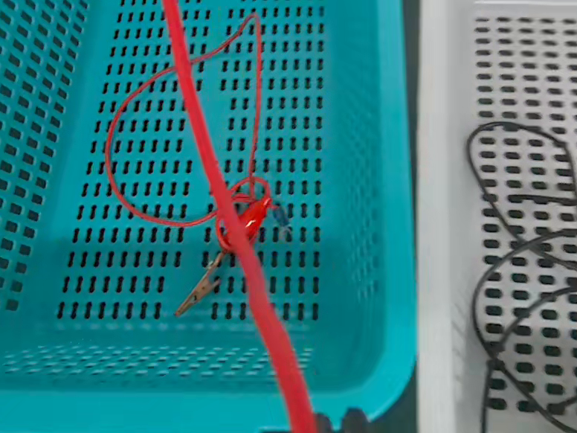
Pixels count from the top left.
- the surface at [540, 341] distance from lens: 0.285 m
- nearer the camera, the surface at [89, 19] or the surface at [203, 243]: The surface at [203, 243]
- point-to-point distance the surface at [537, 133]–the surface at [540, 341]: 0.124 m
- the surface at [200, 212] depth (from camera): 0.343 m
